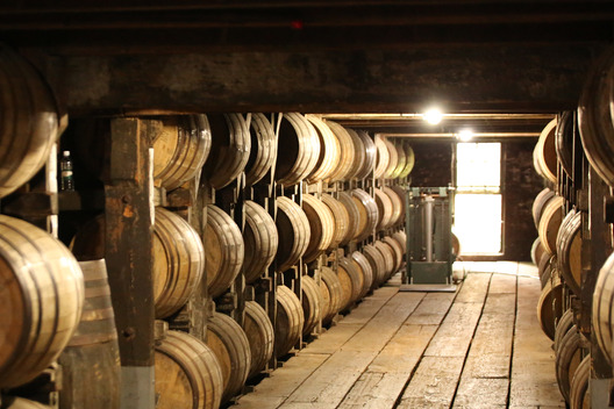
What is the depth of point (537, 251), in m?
16.031
